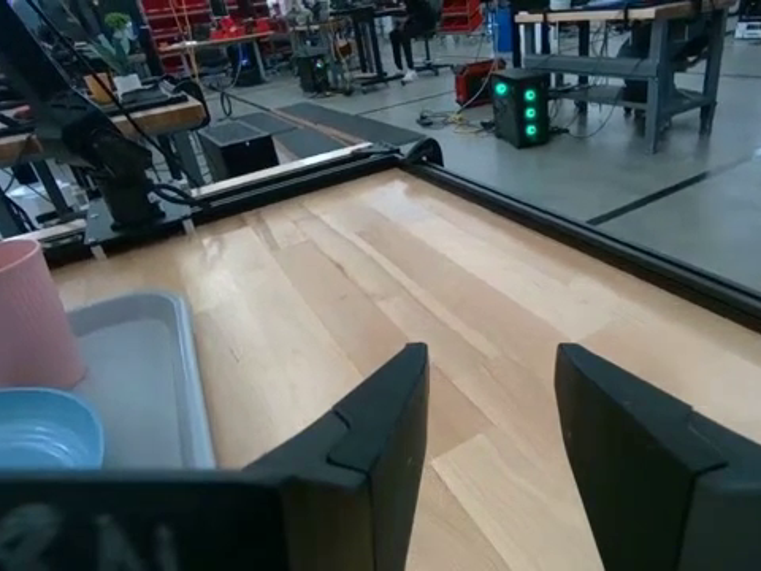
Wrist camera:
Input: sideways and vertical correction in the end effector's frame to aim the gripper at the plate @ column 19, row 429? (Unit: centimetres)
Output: Left by 29.6 cm, then down by 15.5 cm.
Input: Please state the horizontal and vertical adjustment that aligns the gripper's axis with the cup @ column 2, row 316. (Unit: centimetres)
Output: Left by 31.0 cm, then down by 8.5 cm.
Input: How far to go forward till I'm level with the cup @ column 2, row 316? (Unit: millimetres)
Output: 213 mm.
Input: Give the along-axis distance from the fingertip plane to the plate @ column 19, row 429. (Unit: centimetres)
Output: 18.3 cm.
